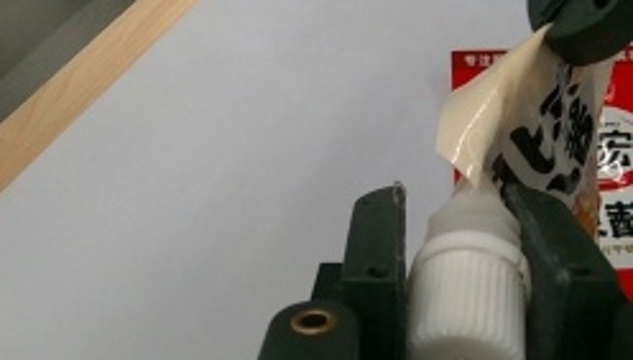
Relative to the camera, is the pouch located at (532, 131) nearer than the spot at pixel (167, 47)? Answer yes or no.
yes
For this image, is the spot at pixel (139, 121) less than 0.3 m away from the camera? Answer yes or no.
no
camera to the spot at pixel (613, 320) distance pls
Give it in meters.
~0.065 m
Tell me whether the spot at pixel (14, 85) is closer to the camera than the spot at pixel (238, 297). Answer yes or no.
no
What's the distance from my viewpoint to the spot at pixel (363, 75) (meters)?
~0.386 m
Estimate depth: the spot at pixel (26, 320). Give it in meters.
~0.339 m
